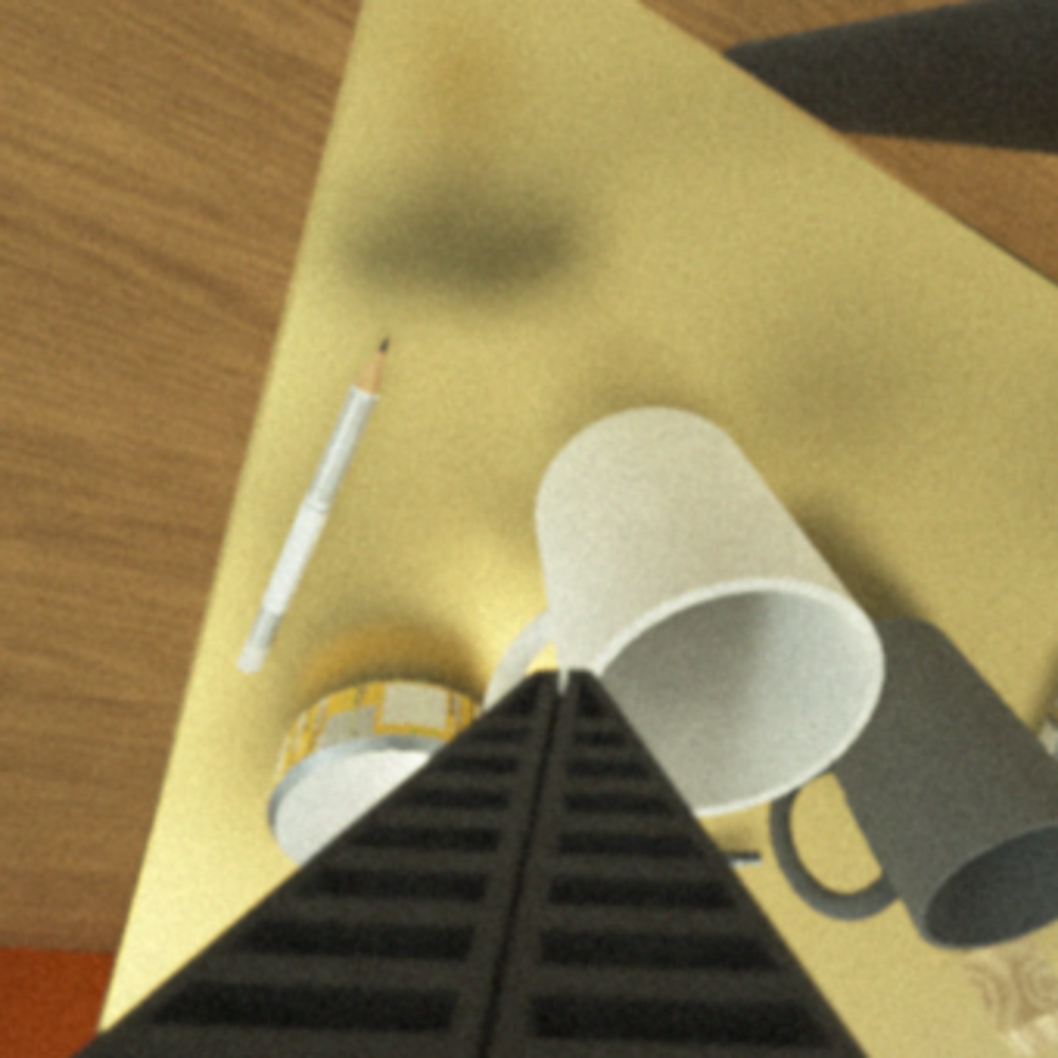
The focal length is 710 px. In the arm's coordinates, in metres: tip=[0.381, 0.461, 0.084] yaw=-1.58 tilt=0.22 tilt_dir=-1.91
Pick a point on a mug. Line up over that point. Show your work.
Mug: pixel (711, 664)
Going straight down, the gripper lands at: (518, 403)
Error right in the picture ≈ 0.055 m
Error up in the picture ≈ -0.075 m
Picture right, in the arm's axes = (cos(yaw), sin(yaw)) = (cos(-1.58), sin(-1.58)) = (-0.009, -1.000)
Picture up, in the arm's axes = (-sin(yaw), cos(yaw)) = (1.000, -0.009)
Move = error right × picture right + error up × picture up = 0.055 × (-0.009, -1.000) + (-0.075) × (1.000, -0.009) = (-0.075, -0.054) m
Target = tip + move = (0.381, 0.461) + (-0.075, -0.054) = (0.306, 0.407) m
Length of the move = √((-0.075)² + (-0.054)²) = 0.092 m
Lined up already (within 0.02 m)? 0.092 ≥ 0.02, so no
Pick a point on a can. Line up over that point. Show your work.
Can: pixel (356, 757)
Going straight down, the gripper lands at: (518, 403)
Error right in the picture ≈ -0.064 m
Error up in the picture ≈ -0.110 m
Picture right, in the arm's axes = (cos(yaw), sin(yaw)) = (cos(-1.58), sin(-1.58)) = (-0.009, -1.000)
Picture up, in the arm's axes = (-sin(yaw), cos(yaw)) = (1.000, -0.009)
Move = error right × picture right + error up × picture up = -0.064 × (-0.009, -1.000) + (-0.110) × (1.000, -0.009) = (-0.109, 0.065) m
Target = tip + move = (0.381, 0.461) + (-0.109, 0.065) = (0.272, 0.526) m
Length of the move = √((-0.109)² + 0.065²) = 0.127 m
Lined up already (within 0.02 m)? 0.127 ≥ 0.02, so no
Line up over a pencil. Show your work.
Pencil: pixel (315, 511)
Going straight down, the gripper lands at: (518, 403)
Error right in the picture ≈ -0.065 m
Error up in the picture ≈ -0.029 m
Picture right, in the arm's axes = (cos(yaw), sin(yaw)) = (cos(-1.58), sin(-1.58)) = (-0.009, -1.000)
Picture up, in the arm's axes = (-sin(yaw), cos(yaw)) = (1.000, -0.009)
Move = error right × picture right + error up × picture up = -0.065 × (-0.009, -1.000) + (-0.029) × (1.000, -0.009) = (-0.028, 0.065) m
Target = tip + move = (0.381, 0.461) + (-0.028, 0.065) = (0.353, 0.526) m
Length of the move = √((-0.028)² + 0.065²) = 0.071 m
Lined up already (within 0.02 m)? 0.071 ≥ 0.02, so no
